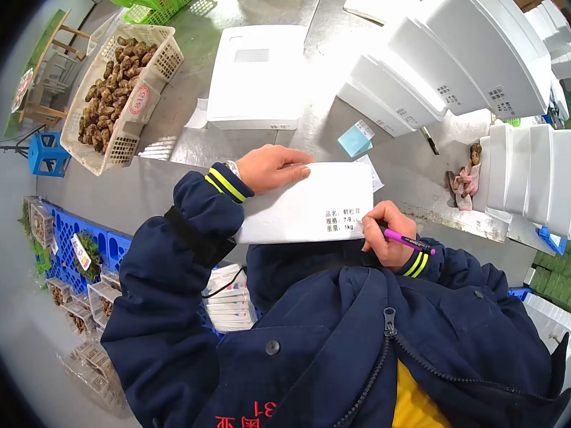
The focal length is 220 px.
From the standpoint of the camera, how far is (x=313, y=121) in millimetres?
583

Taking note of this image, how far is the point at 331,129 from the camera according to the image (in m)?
0.585

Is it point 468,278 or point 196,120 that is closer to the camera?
point 468,278

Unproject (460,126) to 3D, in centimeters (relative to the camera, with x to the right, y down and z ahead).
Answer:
(63.0, -32.3, 56.2)

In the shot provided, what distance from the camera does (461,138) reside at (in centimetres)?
57.1

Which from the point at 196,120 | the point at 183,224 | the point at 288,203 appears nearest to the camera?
the point at 183,224

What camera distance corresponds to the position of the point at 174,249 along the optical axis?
214 mm

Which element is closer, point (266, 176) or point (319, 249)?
point (266, 176)

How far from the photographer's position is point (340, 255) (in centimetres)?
36.7

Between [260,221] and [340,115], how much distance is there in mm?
429

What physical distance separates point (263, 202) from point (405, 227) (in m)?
0.204

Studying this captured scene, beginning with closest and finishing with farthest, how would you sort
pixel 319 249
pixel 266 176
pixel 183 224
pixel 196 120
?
1. pixel 183 224
2. pixel 266 176
3. pixel 319 249
4. pixel 196 120

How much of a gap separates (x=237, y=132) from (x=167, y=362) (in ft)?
1.839

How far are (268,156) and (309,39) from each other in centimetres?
56.1

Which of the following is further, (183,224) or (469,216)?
(469,216)

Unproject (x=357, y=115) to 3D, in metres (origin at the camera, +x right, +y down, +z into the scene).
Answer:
(0.206, -0.288, 0.570)

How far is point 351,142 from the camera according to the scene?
56.9 cm

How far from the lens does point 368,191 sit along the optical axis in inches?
12.72

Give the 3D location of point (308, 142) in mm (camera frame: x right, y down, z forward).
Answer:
(62, -202, 593)

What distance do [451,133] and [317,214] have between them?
0.647m

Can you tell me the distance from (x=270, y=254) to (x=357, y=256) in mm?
163

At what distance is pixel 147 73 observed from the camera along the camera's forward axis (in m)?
0.422

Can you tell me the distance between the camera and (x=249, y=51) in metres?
0.531
